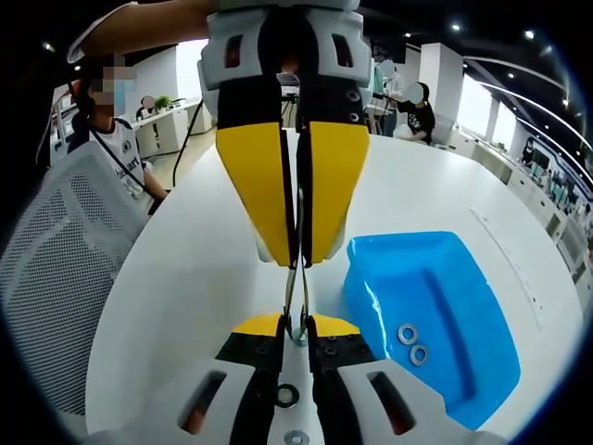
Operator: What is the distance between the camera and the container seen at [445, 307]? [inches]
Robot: 5.5
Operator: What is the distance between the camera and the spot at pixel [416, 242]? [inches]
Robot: 5.8
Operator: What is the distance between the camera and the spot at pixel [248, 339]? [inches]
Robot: 2.9
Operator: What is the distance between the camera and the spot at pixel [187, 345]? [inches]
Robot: 4.5
